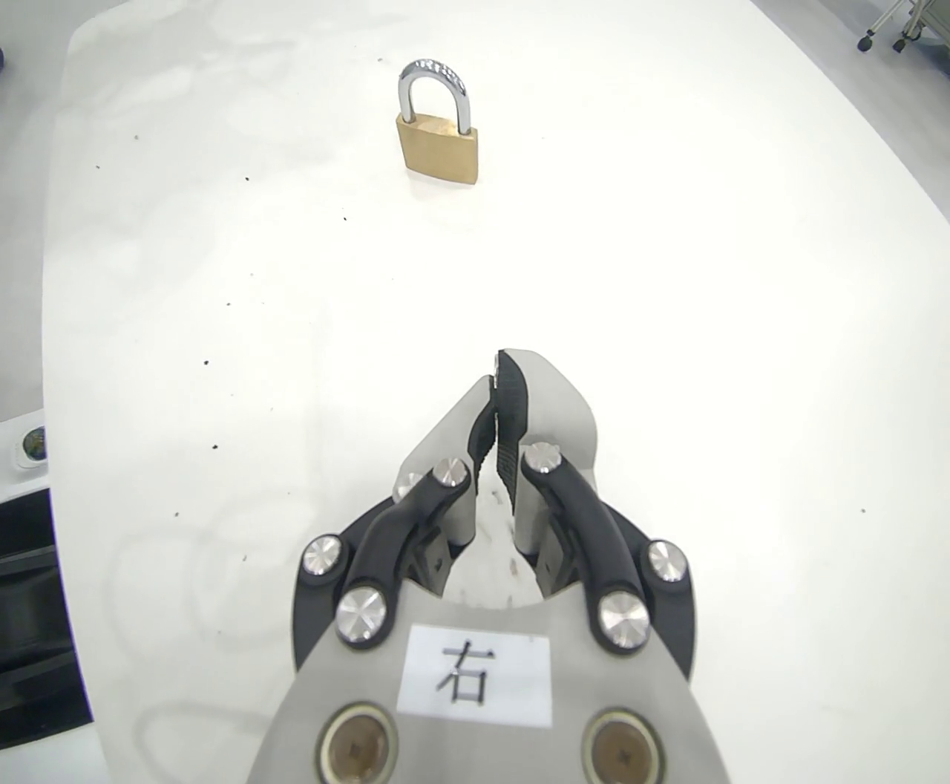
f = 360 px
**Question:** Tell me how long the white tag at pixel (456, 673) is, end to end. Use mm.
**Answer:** 22

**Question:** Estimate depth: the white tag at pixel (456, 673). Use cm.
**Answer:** 5.0

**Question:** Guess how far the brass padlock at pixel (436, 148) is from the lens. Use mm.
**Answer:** 196

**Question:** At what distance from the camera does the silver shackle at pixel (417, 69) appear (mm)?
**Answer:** 162

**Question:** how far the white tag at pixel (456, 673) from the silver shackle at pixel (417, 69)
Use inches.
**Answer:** 8.6

